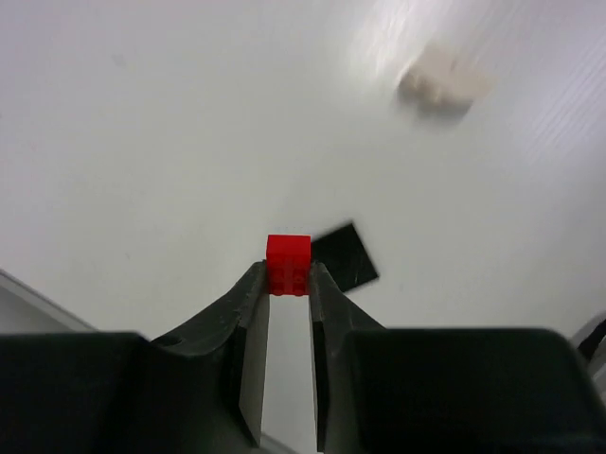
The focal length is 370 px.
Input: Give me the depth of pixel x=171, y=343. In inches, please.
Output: Seen from the camera, pixel x=171, y=343 lies at a depth of 2.8 in.
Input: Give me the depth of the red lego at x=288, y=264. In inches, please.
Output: Seen from the camera, the red lego at x=288, y=264 lies at a depth of 5.3 in.
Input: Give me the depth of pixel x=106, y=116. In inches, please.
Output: Seen from the camera, pixel x=106, y=116 lies at a depth of 10.7 in.
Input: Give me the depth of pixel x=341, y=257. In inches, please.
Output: Seen from the camera, pixel x=341, y=257 lies at a depth of 10.8 in.
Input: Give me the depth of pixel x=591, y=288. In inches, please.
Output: Seen from the camera, pixel x=591, y=288 lies at a depth of 10.4 in.
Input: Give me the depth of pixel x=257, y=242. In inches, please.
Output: Seen from the camera, pixel x=257, y=242 lies at a depth of 11.0 in.
